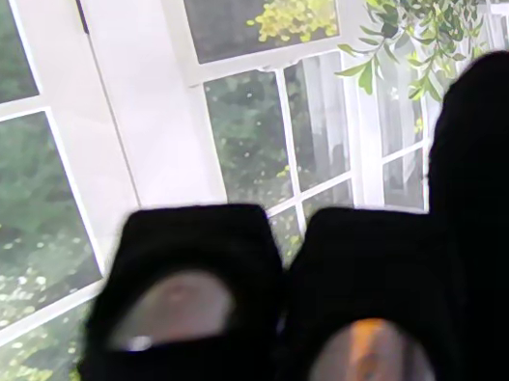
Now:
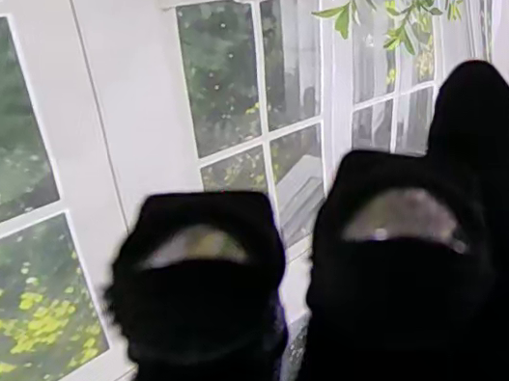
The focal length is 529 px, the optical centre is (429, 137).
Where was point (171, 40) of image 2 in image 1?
[200, 114]
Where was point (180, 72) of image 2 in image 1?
[210, 144]
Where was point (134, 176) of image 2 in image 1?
hidden
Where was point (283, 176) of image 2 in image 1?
hidden
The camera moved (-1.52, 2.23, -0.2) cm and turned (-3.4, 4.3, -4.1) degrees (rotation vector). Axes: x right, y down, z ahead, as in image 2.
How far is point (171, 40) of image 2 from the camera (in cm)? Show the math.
Same point in image 1: (200, 114)
Lens distortion: small
With the camera's turn undone = (200, 114) rotated by (3.4, -4.3, 4.1) degrees = (153, 63)
Disparity in y = 63 - 40 = 23 px
Pixels from centre = 63 - 137 = -74 px
Depth = (focal length × move down - pixels from centre × move ahead) / disparity = (529 × 2.23 - (-74) × (-0.2)) / 23 = (1179.67 - 14.8) / 23 = 1164.87 / 23 = 50.6 cm
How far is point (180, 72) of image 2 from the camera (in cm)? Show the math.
Same point in image 1: (210, 144)
Lens distortion: small
With the camera's turn undone = (210, 144) rotated by (3.4, -4.3, 4.1) degrees = (163, 95)
Disparity in y = 95 - 72 = 23 px
Pixels from centre = 95 - 137 = -42 px
Depth = (focal length × move down - pixels from centre × move ahead) / disparity = (529 × 2.23 - (-42) × (-0.2)) / 23 = (1179.67 - 8.4) / 23 = 1171.27 / 23 = 50.9 cm
